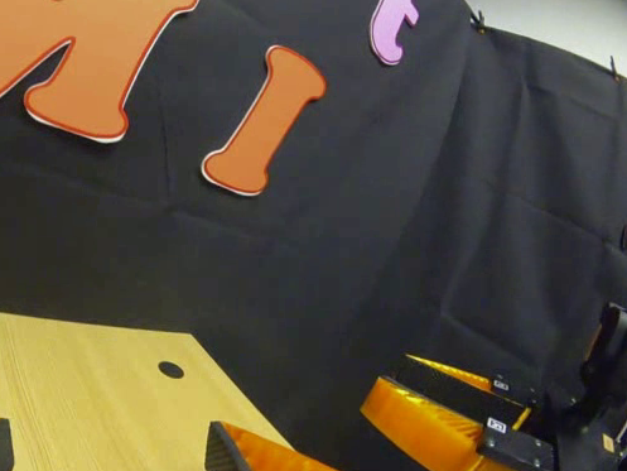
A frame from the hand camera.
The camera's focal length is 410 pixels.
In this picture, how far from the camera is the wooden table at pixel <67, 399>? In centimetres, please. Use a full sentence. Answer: The depth of the wooden table at pixel <67, 399> is 49.3 cm.
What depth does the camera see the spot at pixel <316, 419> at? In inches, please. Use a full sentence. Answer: The estimated depth of the spot at pixel <316, 419> from the camera is 37.4 in.
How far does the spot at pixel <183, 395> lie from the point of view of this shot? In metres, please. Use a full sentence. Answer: The range from the camera to the spot at pixel <183, 395> is 0.691 m.
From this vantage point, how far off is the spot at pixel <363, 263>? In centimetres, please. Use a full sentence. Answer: The spot at pixel <363, 263> sits 99.8 cm from the camera.
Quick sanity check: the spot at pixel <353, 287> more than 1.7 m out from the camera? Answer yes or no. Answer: No
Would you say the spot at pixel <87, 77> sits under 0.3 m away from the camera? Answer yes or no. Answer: No
